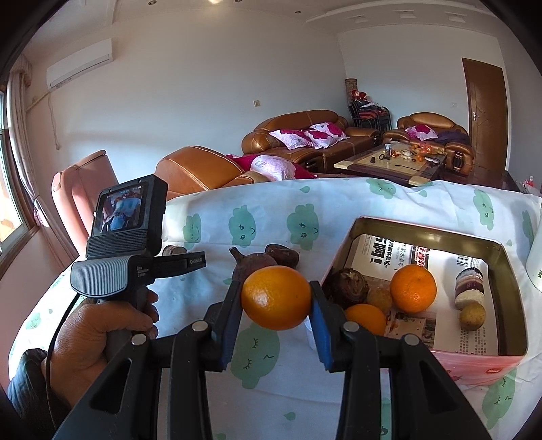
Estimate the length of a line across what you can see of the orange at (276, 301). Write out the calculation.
True size ≈ 3.4 cm
Edge pixels: (276, 265), (276, 330)
Apparent size = 330 - 265 = 65 px
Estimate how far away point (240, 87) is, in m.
2.204
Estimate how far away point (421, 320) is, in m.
0.144
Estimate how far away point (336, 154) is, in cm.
224.4
